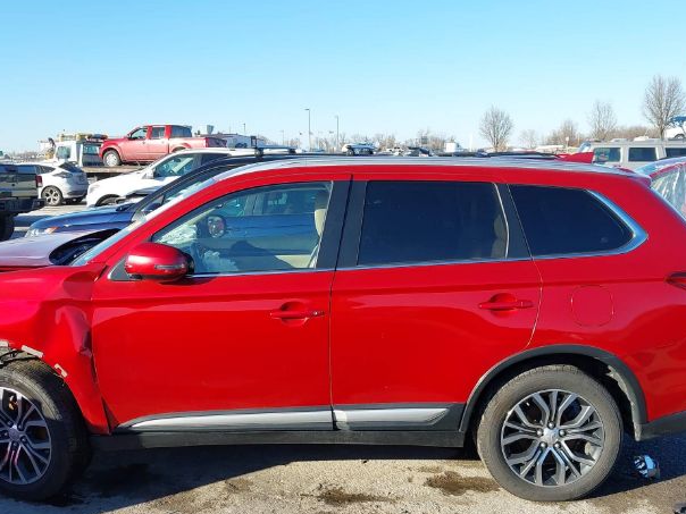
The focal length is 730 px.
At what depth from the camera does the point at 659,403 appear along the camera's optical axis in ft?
12.5

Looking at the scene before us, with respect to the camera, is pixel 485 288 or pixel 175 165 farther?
pixel 175 165

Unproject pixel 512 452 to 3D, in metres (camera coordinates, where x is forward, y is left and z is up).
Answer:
(3.96, -0.93, -1.07)

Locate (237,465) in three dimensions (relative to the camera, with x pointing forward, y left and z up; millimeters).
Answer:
(4447, 648, -1289)

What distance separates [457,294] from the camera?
3719 millimetres

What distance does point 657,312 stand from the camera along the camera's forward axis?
3.74 metres

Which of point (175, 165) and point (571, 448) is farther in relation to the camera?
point (175, 165)

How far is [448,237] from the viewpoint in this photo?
3.86m

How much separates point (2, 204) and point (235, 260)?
10.7 m

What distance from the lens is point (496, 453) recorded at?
152 inches

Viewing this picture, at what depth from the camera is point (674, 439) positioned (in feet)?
15.8

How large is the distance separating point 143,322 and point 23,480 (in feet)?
3.81

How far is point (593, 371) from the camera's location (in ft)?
12.8

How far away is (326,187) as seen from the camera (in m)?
3.94

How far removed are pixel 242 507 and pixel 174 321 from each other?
3.57ft

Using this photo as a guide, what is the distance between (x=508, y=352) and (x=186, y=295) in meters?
1.67

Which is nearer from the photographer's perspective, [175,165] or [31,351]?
[31,351]

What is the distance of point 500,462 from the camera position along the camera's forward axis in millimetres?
3885

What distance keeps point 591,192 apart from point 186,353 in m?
2.30

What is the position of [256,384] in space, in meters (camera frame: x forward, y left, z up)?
(3.77, 0.45, -0.66)

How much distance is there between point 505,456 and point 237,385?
149cm
